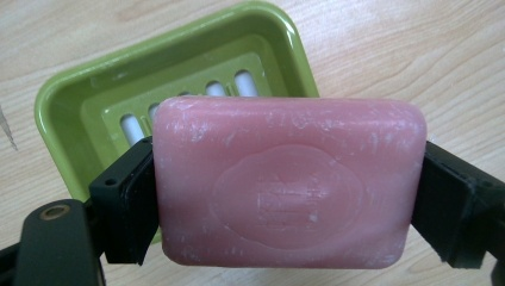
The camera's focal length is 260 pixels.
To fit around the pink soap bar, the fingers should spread 0.05 meters.
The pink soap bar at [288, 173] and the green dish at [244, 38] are 0.09 meters apart.
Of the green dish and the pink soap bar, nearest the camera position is the pink soap bar.
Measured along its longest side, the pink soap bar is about 0.08 meters.
